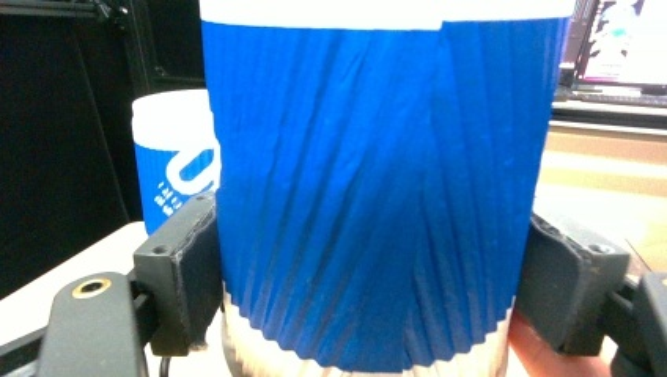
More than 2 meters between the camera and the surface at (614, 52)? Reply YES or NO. NO.
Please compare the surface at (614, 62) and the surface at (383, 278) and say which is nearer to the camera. surface at (383, 278)
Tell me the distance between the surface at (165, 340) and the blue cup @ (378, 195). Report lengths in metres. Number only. 0.055
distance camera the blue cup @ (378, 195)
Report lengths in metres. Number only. 0.049
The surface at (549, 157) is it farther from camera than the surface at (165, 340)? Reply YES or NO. YES.
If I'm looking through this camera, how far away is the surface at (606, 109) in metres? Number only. 0.924
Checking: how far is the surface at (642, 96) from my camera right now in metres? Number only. 1.387
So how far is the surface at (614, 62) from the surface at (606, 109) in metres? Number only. 0.748
